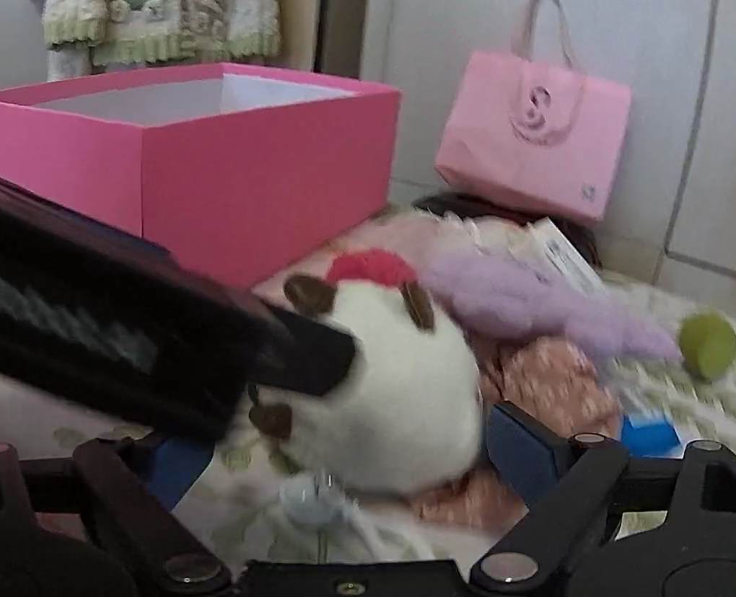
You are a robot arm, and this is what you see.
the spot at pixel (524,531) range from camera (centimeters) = 6.7
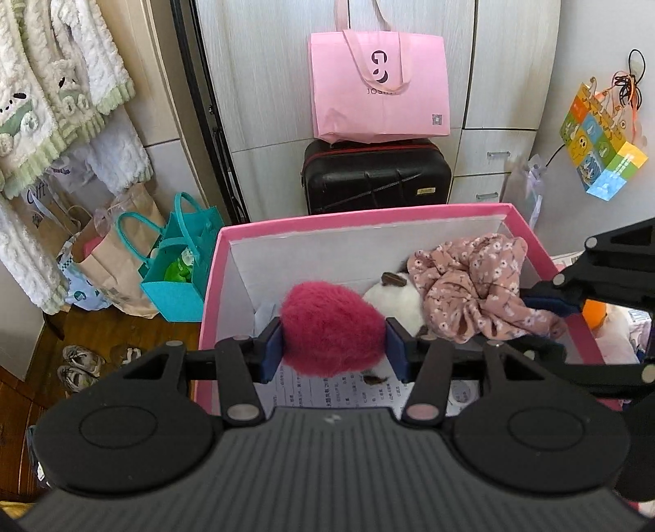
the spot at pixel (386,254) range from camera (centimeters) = 21.2
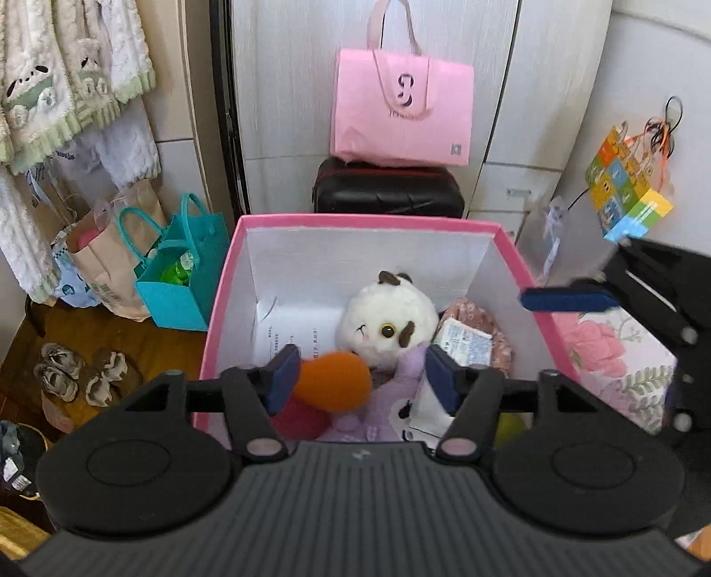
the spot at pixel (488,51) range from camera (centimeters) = 67.1
